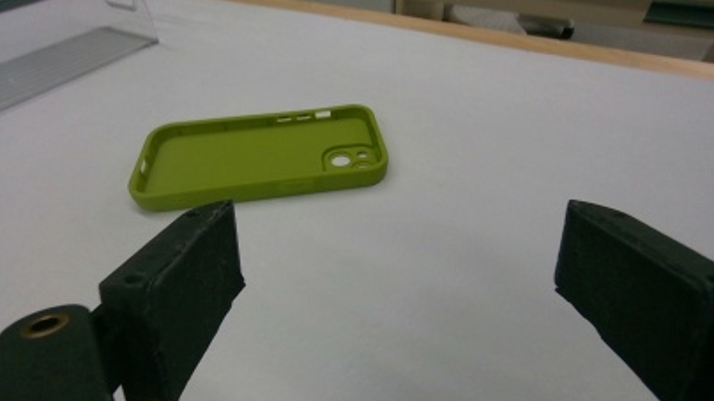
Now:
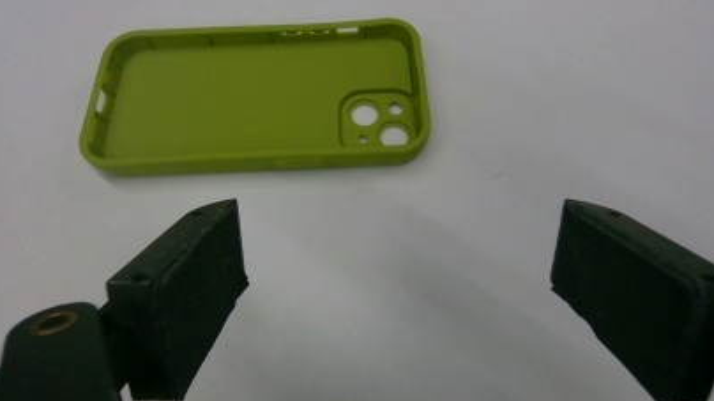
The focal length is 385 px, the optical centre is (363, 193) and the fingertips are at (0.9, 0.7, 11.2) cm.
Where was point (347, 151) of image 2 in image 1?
[329, 173]
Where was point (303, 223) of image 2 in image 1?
[301, 227]
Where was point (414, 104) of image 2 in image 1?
[375, 151]
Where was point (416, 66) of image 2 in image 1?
[373, 128]
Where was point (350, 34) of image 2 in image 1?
[325, 117]
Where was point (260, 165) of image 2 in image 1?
[266, 191]
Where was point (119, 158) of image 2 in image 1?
[157, 192]
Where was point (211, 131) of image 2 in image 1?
[227, 178]
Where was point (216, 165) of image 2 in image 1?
[233, 193]
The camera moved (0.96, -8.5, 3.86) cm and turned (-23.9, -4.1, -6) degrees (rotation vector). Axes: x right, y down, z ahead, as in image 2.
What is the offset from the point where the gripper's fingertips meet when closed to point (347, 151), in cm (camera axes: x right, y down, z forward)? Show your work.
Same point in image 1: (329, 173)
Lens distortion: small
Corrected for the turn = (329, 173) rotated by (23.9, 4.1, 6) degrees = (366, -4)
Shift in y = -4 − 151 = -155 px
Pixels from centre = -4 − 193 = -197 px
Depth = (focal length × move down − pixels from centre × move ahead) / shift = (385 × (-8.5) − (-197) × 3.86) / (-155) = (-3272.5 − (-760.42)) / (-155) = -2512.08 / (-155) = 16.2 cm
Right of the camera = (x − centre x) × depth / focal length = (347 − 363) × 16.2 / 385 = -0.7 cm
Down from the camera = (y − centre y) × depth / focal length = (151 − 193) × 16.2 / 385 = -1.8 cm
From the fingertips = (right, down, depth) − fingertips = (-0.7, -1.8, 16.2) − (0.9, 0.7, 11.2) = (-1.6, -2.5, 5.0) cm
Would closing now pinch that exact spot? no
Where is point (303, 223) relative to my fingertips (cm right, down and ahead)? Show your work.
Same point in image 1: (301, 227)
Lens distortion: small
Corrected for the turn = (301, 227) rotated by (23.9, 4.1, 6) degrees = (332, 57)
Shift in y = 57 − 223 = -166 px
Pixels from centre = 57 − 193 = -136 px
Depth = (focal length × move down − pixels from centre × move ahead) / shift = (385 × (-8.5) − (-136) × 3.86) / (-166) = (-3272.5 − (-524.96)) / (-166) = -2747.54 / (-166) = 16.6 cm
Right of the camera = (x − centre x) × depth / focal length = (303 − 363) × 16.6 / 385 = -2.6 cm
Down from the camera = (y − centre y) × depth / focal length = (223 − 193) × 16.6 / 385 = 1.3 cm
From the fingertips = (right, down, depth) − fingertips = (-2.6, 1.3, 16.6) − (0.9, 0.7, 11.2) = (-3.5, 0.6, 5.4) cm
Would closing now pinch that exact spot? no
